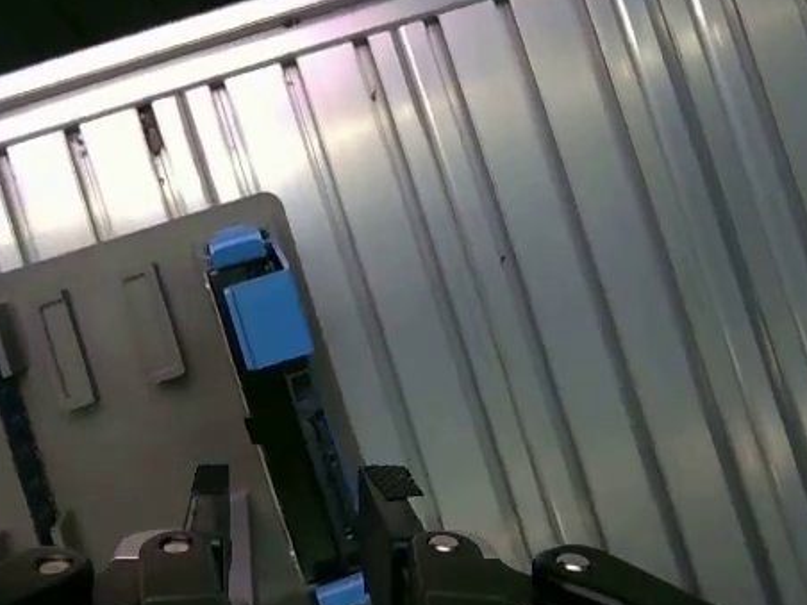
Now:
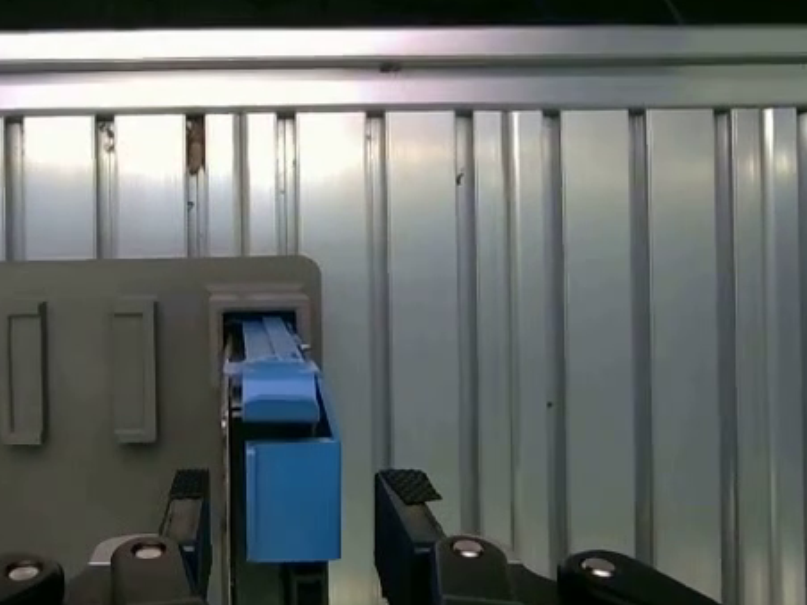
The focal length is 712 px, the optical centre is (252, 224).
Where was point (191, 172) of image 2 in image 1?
[155, 153]
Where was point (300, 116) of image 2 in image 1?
[229, 82]
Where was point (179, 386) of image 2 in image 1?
[192, 325]
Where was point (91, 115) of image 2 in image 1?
[60, 130]
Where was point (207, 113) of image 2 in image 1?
[153, 101]
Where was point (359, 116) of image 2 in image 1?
[276, 68]
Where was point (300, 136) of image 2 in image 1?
[233, 98]
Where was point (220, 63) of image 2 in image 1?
[152, 58]
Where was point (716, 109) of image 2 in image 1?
out of view
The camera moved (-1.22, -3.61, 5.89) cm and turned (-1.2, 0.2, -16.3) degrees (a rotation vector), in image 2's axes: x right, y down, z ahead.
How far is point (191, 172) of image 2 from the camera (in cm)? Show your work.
In image 1: (155, 153)
Lens distortion: small
Corrected for the turn = (155, 153) rotated by (1.2, -0.2, 16.3) degrees = (178, 113)
Shift in y = 113 - 172 = -59 px
Pixels from centre = 113 - 224 = -111 px
Depth = (focal length * move down - pixels from centre * move ahead) / shift = (712 * (-3.61) - (-111) * 5.89) / (-59) = (-2570.32 - (-653.79)) / (-59) = -1916.53 / (-59) = 32.5 cm
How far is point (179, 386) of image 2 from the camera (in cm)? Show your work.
In image 1: (192, 325)
Lens distortion: small
Corrected for the turn = (192, 325) rotated by (1.2, -0.2, 16.3) degrees = (166, 289)
Shift in y = 289 - 386 = -97 px
Pixels from centre = 289 - 224 = 65 px
Depth = (focal length * move down - pixels from centre * move ahead) / shift = (712 * (-3.61) - 65 * 5.89) / (-97) = (-2570.32 - 382.85) / (-97) = -2953.17 / (-97) = 30.4 cm
